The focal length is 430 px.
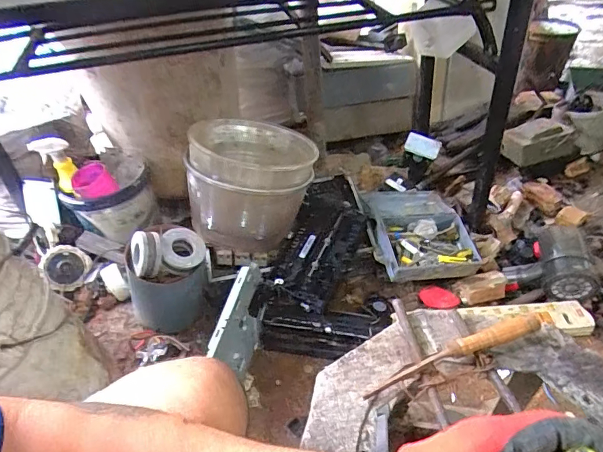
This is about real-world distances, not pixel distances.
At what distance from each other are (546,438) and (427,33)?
93.1 cm

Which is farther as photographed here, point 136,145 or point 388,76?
point 388,76

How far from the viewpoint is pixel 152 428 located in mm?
285

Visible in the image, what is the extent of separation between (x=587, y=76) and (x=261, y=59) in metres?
1.386

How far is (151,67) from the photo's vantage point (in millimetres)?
1004

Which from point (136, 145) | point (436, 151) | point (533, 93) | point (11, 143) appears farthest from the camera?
point (533, 93)

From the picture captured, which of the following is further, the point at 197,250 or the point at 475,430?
the point at 197,250

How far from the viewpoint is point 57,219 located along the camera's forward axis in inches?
43.12

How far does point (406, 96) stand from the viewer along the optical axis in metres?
1.476

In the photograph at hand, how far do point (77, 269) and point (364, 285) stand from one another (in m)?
0.693

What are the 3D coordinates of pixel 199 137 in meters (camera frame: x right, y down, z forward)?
(-0.245, -0.213, 1.041)

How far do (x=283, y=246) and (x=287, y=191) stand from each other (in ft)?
0.575

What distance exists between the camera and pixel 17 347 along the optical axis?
60.8cm

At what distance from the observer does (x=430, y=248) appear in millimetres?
1034

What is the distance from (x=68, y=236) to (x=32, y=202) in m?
0.122

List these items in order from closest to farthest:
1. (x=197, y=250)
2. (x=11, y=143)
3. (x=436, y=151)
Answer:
1. (x=197, y=250)
2. (x=11, y=143)
3. (x=436, y=151)

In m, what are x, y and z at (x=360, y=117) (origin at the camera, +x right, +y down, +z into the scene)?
(0.205, -0.375, 1.497)

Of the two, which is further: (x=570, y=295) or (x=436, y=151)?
(x=436, y=151)

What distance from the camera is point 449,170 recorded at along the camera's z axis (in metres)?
1.380

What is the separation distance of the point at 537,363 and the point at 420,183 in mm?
890

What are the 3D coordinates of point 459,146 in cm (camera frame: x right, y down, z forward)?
(51.1, -25.8, 140.5)

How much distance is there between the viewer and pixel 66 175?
41.36 inches

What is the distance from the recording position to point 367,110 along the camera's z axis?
1482 mm
